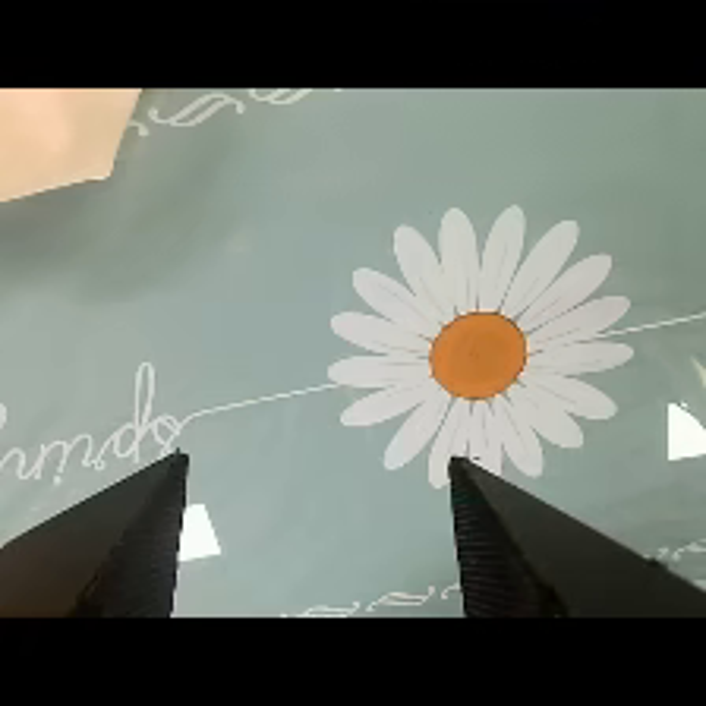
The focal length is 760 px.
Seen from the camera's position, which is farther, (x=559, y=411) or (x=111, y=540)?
(x=559, y=411)

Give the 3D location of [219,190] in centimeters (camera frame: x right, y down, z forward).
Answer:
(-4.0, -6.3, 27.4)

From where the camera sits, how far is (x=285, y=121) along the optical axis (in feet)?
0.867

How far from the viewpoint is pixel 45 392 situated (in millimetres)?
303

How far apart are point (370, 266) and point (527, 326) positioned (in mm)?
67

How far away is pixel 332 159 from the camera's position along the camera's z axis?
0.270 meters

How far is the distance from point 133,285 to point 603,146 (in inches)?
7.04

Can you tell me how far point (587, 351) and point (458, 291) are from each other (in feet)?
0.193

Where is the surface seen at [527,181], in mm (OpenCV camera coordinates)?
(72, -67, 273)

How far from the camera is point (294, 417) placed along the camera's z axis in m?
0.309

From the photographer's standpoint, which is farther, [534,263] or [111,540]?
[534,263]

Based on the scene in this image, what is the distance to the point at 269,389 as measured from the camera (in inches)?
11.96

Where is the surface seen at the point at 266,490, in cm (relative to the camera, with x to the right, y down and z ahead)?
(-2.7, 5.3, 32.2)

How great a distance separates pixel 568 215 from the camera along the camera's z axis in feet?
0.913

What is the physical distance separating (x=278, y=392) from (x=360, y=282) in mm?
56

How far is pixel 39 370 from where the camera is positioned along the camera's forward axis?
0.984 feet

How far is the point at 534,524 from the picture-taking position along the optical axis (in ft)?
0.293

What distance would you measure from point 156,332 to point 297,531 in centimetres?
10.7

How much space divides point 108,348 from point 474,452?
0.507ft

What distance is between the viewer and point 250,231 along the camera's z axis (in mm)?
280
